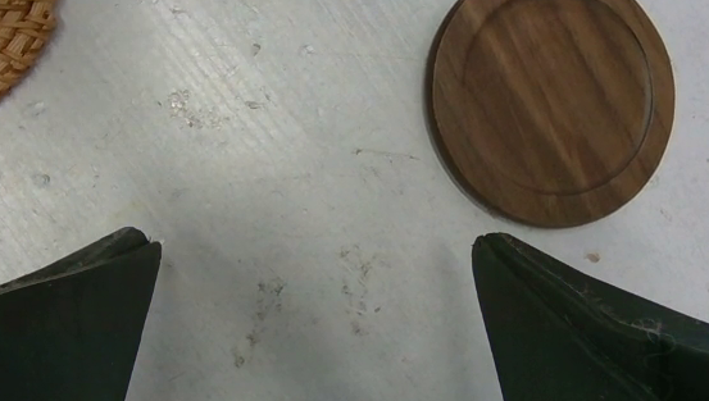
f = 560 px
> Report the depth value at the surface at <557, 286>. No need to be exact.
Roughly 4 inches.
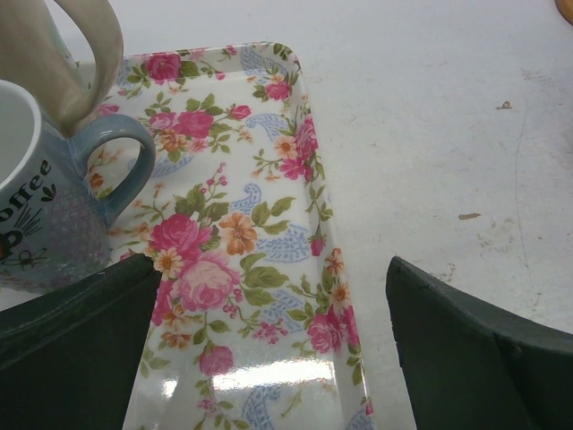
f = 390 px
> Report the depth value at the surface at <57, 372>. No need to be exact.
Roughly 3 inches.
